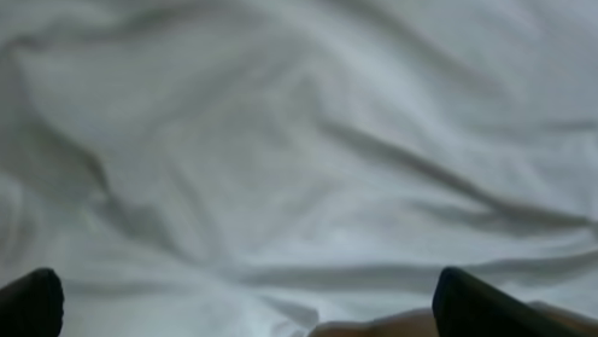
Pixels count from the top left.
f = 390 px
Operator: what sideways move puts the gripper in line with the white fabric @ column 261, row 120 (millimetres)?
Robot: 11 mm to the right
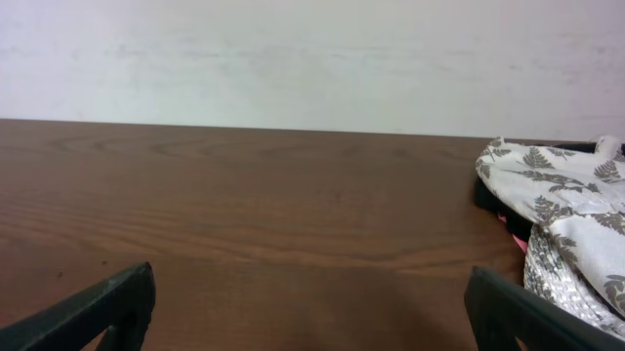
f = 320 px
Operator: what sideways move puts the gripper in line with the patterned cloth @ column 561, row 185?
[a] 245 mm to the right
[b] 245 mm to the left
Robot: [a]
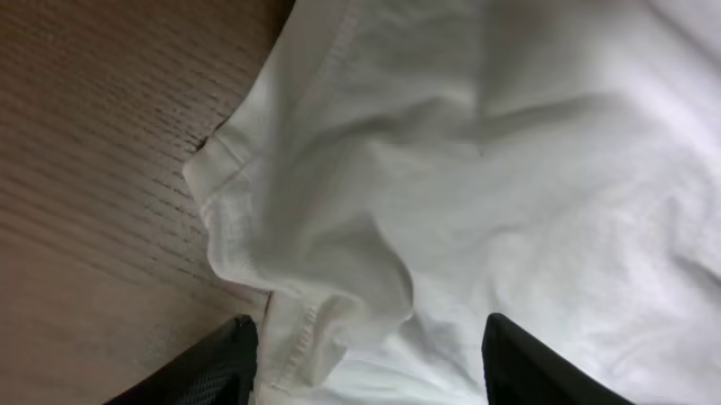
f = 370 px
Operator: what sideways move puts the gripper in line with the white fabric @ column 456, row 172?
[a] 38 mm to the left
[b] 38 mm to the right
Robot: [b]
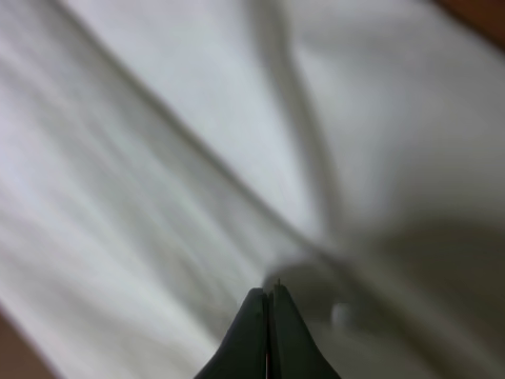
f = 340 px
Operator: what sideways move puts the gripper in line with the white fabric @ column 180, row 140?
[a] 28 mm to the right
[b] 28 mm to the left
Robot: [b]
